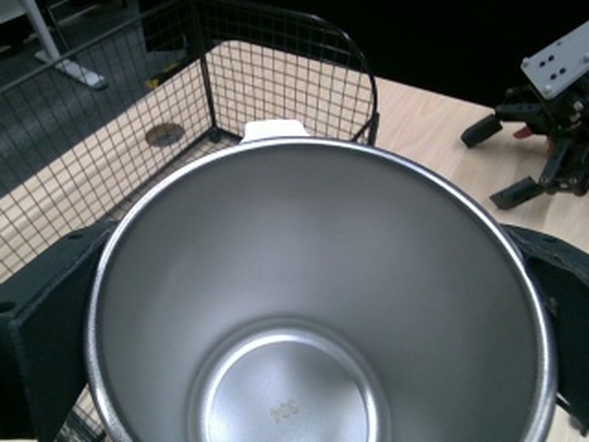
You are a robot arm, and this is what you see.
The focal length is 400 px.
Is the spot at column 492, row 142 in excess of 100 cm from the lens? nope
